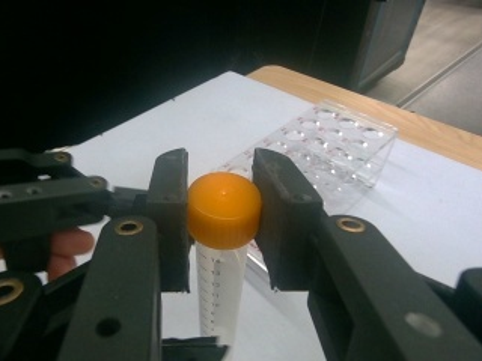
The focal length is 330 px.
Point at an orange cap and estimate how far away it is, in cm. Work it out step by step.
Position in the image: (225, 199)
Endpoints: (224, 173), (224, 248)
Span in pixels = 248 - 173 = 75 px
Real span: about 2.2 cm
Depth = focal length * real span / span in pixels = 330 * 2.2 / 75 = 9.7 cm
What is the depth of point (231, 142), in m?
0.41
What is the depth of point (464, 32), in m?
2.28
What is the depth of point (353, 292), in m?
0.06
